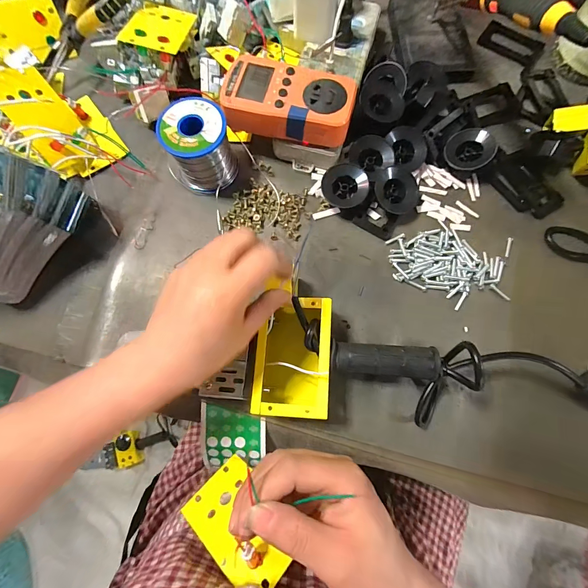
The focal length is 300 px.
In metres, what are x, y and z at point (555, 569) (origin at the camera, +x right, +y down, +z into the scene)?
(0.774, 0.815, 0.887)

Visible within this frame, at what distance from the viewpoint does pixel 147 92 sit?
0.33 meters

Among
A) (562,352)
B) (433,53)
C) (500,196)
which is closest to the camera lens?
(562,352)

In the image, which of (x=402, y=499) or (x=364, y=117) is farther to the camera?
(x=402, y=499)

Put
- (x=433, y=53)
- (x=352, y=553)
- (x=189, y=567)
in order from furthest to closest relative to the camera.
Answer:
(x=433, y=53) > (x=189, y=567) > (x=352, y=553)

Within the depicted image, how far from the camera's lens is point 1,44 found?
363 millimetres

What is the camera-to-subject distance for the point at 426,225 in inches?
12.82

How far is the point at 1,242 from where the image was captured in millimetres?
261

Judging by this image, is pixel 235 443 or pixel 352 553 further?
pixel 235 443

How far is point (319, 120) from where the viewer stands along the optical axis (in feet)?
0.93

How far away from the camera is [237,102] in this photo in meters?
0.29

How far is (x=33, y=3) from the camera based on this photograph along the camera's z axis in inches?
13.70

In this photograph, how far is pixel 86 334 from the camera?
29.5 cm

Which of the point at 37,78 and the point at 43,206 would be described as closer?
the point at 43,206

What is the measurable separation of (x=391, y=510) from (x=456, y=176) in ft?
1.31

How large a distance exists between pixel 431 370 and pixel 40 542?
49.06 inches

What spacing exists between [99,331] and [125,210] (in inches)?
5.23

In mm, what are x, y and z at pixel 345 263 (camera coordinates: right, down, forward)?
(54, -32, 316)

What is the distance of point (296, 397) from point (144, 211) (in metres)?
0.26

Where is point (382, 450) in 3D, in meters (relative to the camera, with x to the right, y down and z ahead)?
(0.081, 0.142, 0.272)

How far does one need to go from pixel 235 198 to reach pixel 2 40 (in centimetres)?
35.2

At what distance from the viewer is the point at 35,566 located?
849mm

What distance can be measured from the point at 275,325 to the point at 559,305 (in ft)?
0.95
